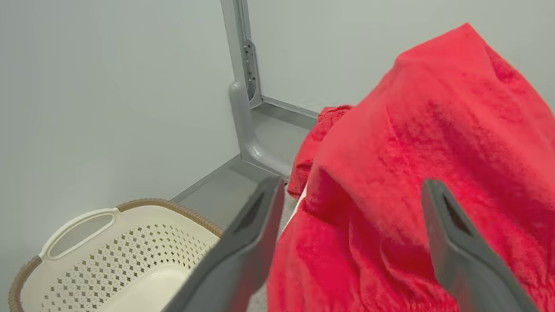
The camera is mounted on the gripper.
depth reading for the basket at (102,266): 23.4 inches.
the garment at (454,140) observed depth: 4.9 inches.
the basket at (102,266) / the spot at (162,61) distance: 13.4 inches.
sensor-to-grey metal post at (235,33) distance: 26.2 inches.
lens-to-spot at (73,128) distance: 20.1 inches.
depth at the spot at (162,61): 22.6 inches.
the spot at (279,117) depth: 41.8 inches.
